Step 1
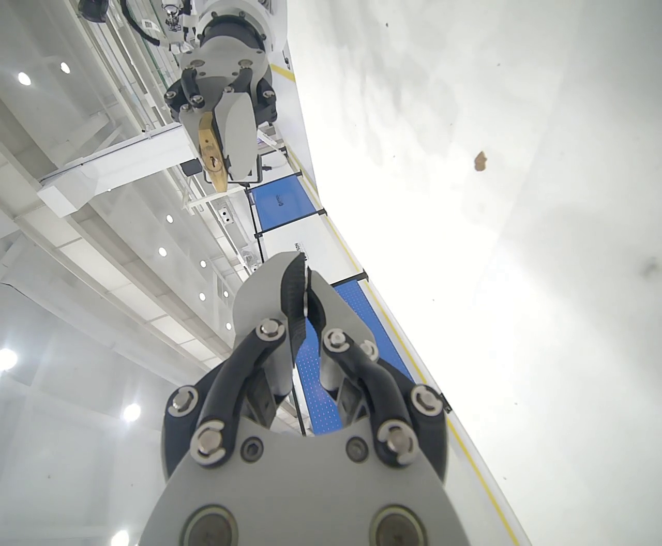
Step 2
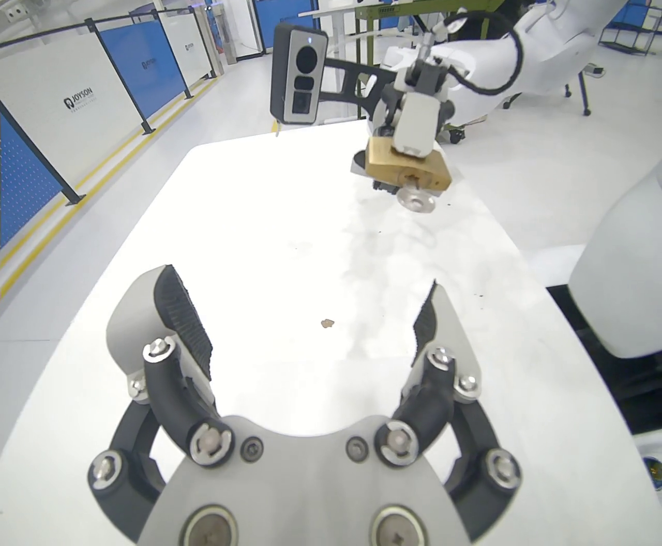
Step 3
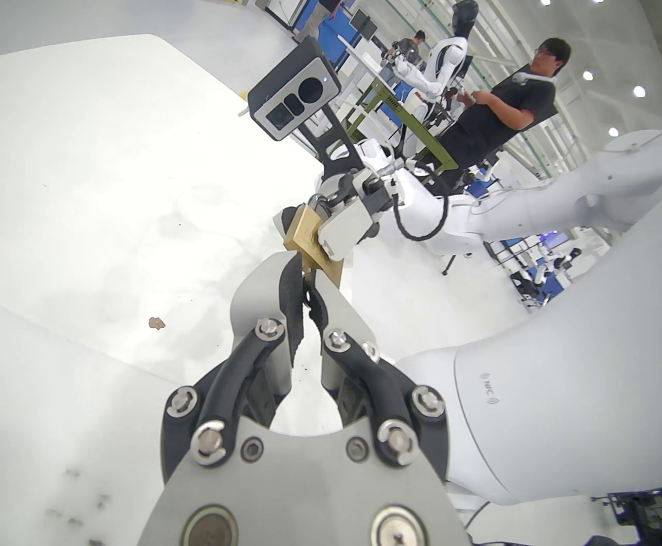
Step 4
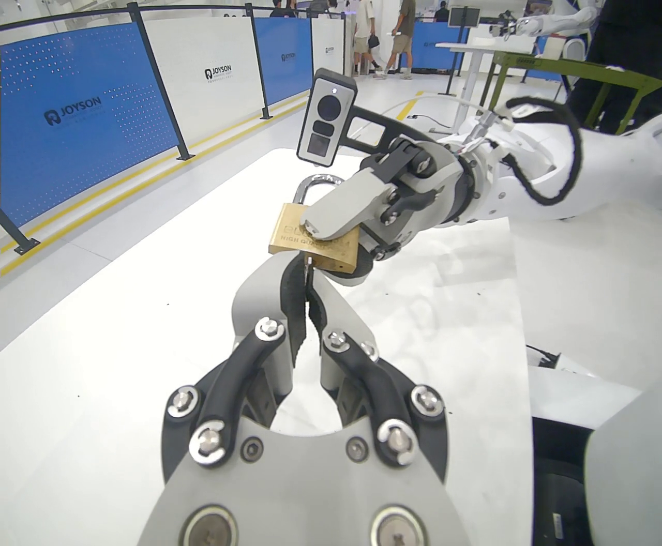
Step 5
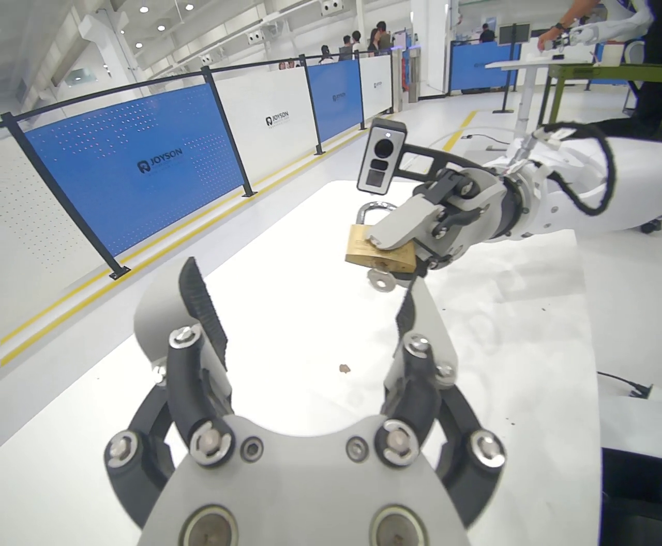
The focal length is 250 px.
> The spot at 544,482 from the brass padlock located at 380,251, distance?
237 mm.
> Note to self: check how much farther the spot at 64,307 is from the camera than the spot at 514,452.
1390 mm.
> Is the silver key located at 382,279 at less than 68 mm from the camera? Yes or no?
No.
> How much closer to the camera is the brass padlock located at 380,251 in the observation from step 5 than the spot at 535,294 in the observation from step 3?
3985 mm.
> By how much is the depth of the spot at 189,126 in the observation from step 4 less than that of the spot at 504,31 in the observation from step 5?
650 mm.
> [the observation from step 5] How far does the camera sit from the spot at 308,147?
3206 mm.
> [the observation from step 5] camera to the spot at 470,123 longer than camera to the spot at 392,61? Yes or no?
No.
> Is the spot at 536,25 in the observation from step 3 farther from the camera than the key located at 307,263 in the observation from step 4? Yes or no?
Yes.
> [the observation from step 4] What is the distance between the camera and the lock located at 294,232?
125 mm.
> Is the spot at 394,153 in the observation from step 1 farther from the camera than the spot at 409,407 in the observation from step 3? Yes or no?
Yes.
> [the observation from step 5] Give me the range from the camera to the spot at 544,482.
180 mm.
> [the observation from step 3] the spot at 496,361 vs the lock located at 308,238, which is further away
The spot at 496,361.
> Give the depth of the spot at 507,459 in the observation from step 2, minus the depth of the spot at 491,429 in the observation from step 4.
-153 mm.
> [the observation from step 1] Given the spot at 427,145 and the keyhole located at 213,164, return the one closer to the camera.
The keyhole located at 213,164.
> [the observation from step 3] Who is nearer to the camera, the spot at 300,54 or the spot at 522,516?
The spot at 300,54.
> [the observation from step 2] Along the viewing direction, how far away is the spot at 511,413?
193 mm.
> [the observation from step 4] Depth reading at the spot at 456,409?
228 mm.
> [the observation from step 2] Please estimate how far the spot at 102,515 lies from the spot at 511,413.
348 mm.
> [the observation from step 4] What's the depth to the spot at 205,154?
2370 mm.
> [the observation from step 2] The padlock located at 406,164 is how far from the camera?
126 mm.
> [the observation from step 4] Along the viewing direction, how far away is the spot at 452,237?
405 mm.
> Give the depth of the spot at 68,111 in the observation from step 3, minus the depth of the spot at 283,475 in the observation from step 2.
221 mm.
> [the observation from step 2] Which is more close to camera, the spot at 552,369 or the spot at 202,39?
The spot at 552,369.
